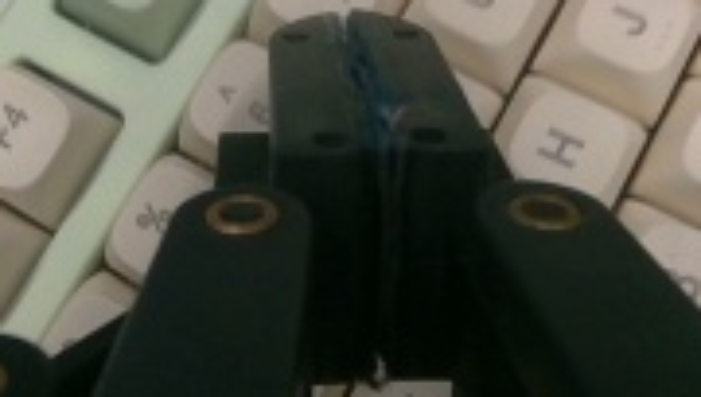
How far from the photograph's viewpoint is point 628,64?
0.110 meters

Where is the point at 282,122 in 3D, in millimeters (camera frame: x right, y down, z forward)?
(-7, -8, 85)

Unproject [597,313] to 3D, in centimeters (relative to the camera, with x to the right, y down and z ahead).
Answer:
(1.9, 0.9, 6.7)

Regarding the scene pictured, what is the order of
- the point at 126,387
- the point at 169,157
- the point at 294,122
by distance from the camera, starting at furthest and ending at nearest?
the point at 169,157, the point at 294,122, the point at 126,387

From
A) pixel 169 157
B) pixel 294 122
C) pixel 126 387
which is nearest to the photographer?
pixel 126 387

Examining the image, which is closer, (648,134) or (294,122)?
(294,122)

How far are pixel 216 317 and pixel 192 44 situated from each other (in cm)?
6.3

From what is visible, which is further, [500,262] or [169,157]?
[169,157]

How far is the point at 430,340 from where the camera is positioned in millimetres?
90

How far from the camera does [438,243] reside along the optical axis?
0.279ft

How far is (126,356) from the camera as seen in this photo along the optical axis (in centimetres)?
6.1

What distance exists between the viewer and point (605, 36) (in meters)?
0.111

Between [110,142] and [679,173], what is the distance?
0.075 metres

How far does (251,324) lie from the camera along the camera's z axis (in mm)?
65

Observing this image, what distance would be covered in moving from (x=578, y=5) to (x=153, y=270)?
0.234 ft

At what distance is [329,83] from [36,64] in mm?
53

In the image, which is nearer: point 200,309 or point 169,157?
point 200,309

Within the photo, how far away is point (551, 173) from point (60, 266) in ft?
0.215

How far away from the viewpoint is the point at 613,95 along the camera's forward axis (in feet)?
0.363

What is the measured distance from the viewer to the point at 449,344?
0.090 m

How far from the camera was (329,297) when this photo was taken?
0.286 ft

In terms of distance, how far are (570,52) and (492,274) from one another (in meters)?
0.047

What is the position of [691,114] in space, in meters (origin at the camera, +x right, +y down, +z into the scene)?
(0.043, -0.011, 0.109)
